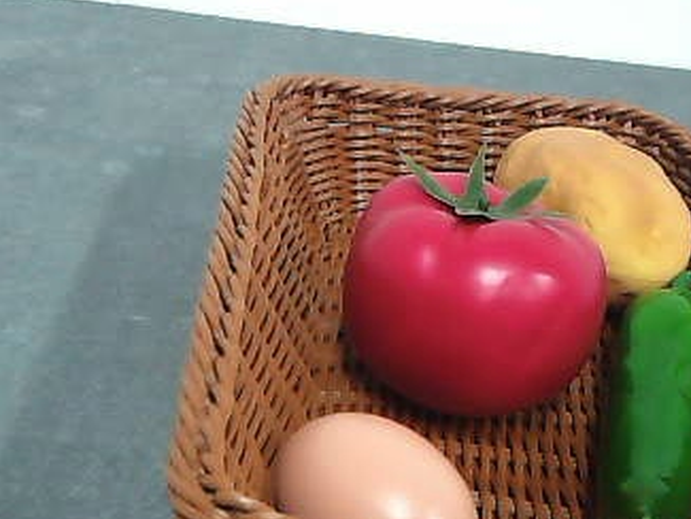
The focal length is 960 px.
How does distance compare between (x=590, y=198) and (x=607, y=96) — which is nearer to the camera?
(x=590, y=198)

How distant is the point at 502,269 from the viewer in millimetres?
287

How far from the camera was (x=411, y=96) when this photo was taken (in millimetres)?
433

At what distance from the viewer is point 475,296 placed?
285 mm

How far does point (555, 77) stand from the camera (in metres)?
0.69

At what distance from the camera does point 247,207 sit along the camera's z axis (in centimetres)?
32.0

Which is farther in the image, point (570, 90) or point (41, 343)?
point (570, 90)

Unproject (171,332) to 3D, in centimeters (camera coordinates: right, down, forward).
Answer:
(-6.6, 2.8, 36.3)

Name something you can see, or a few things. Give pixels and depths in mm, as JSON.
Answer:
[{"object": "orange-yellow fruit", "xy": [602, 203], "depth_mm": 361}, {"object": "red tomato", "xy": [475, 300], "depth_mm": 285}, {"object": "egg", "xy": [375, 481], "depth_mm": 235}, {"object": "brown wicker basket", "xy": [241, 300], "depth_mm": 271}, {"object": "green pepper", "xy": [653, 415], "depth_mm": 292}]

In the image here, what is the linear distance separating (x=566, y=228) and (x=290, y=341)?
3.79 inches

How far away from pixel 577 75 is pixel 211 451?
1.786 ft

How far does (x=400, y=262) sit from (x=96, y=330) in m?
0.13

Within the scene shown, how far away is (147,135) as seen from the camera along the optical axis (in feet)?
1.71

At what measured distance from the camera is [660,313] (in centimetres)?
33.0

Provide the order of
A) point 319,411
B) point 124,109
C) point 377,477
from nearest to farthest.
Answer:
point 377,477, point 319,411, point 124,109

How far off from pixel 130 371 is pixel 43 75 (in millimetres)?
301

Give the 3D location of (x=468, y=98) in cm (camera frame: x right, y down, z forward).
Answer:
(5.4, -7.1, 43.5)

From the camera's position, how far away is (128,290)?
0.39m
